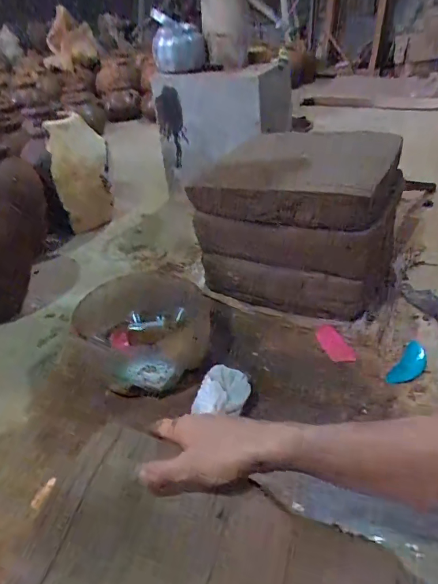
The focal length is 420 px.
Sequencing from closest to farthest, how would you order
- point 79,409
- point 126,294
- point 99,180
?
1. point 79,409
2. point 126,294
3. point 99,180

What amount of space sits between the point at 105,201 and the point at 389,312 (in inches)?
37.59

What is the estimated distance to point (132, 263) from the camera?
3.842ft

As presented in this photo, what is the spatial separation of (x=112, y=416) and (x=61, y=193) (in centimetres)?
90.1

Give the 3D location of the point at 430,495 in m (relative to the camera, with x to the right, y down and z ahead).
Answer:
(0.170, 0.164, 0.339)

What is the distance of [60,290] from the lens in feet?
3.940

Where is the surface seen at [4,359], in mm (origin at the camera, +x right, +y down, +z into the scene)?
(-428, 135, 842)

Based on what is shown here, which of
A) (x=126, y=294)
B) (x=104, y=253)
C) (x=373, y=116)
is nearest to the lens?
(x=126, y=294)

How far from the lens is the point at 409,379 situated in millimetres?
718

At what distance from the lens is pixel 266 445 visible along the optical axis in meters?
0.378

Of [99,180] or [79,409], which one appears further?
[99,180]

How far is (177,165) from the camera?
4.675 feet

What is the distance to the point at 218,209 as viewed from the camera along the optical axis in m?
0.827

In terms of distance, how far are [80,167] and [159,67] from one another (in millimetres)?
436

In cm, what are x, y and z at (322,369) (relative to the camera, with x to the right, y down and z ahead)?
(18.3, 13.7, 74.8)

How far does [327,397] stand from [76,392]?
428 mm

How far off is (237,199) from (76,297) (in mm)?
649

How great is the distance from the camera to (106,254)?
3.851 feet

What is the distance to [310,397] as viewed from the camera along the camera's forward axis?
0.729m

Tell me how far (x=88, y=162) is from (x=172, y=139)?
29.2 centimetres

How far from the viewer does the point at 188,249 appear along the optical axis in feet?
4.151

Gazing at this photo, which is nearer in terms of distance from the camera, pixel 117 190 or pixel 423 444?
pixel 423 444

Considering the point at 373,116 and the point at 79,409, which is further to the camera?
the point at 373,116
